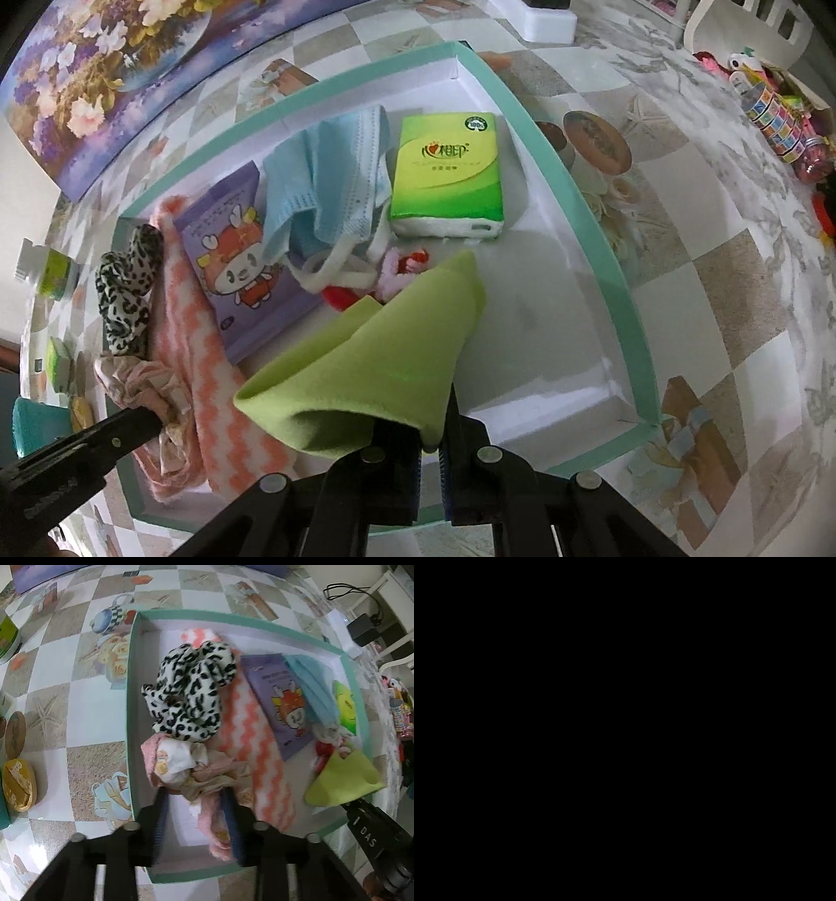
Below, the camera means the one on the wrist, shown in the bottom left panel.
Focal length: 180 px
depth diff the surface at (73, 635) - the surface at (226, 650) = 0.025m
far object the leopard-print cloth at (189, 698) vs the surface at (195, 830) = The surface at (195, 830)
lens-to-surface at (102, 814) distance = 0.126m
sensor-to-surface at (78, 794) distance = 0.124m
measured depth of the surface at (226, 672) = 0.126m
depth reading for the surface at (312, 843) = 0.061m
Distance (the surface at (312, 843), the leopard-print cloth at (189, 698)) = 0.106m
